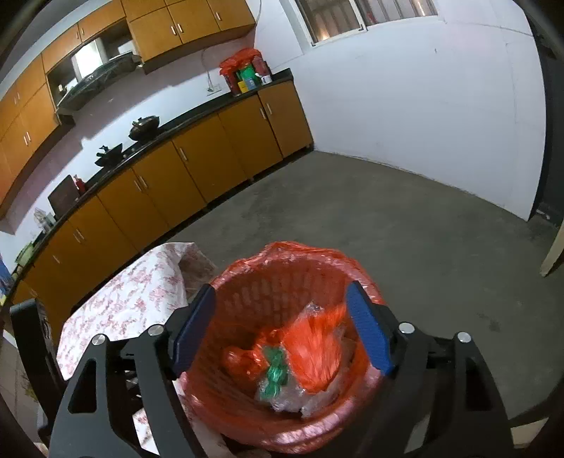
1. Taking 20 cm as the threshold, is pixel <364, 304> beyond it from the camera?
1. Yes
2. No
2.
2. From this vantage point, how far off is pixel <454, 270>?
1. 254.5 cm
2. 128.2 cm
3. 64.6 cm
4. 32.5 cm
3.
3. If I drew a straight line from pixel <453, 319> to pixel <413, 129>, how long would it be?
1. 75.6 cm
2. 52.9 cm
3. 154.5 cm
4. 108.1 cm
4.
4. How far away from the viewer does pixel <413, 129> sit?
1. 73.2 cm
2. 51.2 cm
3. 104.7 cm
3.
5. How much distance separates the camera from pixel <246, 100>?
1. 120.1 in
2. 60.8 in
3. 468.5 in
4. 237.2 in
2.
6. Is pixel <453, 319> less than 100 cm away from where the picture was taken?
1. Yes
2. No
1.
